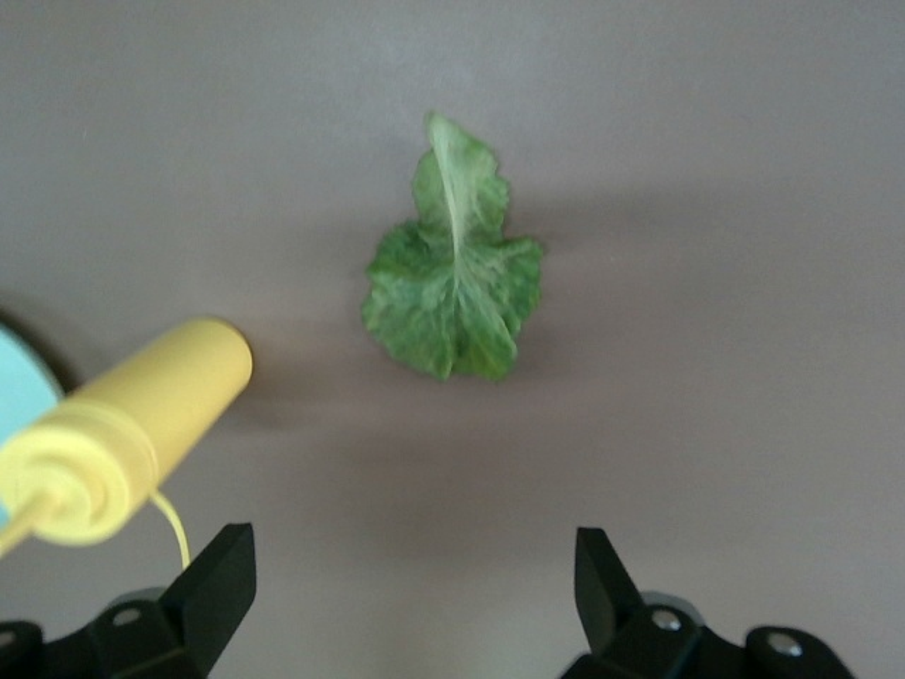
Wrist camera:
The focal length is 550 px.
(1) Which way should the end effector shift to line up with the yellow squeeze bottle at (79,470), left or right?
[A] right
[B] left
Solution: B
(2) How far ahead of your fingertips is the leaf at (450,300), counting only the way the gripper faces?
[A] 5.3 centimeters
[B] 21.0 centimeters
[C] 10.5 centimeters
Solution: B
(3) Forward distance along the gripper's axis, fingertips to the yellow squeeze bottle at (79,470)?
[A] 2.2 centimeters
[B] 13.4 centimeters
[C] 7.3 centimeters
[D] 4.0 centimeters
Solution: C
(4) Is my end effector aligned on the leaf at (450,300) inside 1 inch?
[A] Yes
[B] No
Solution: B
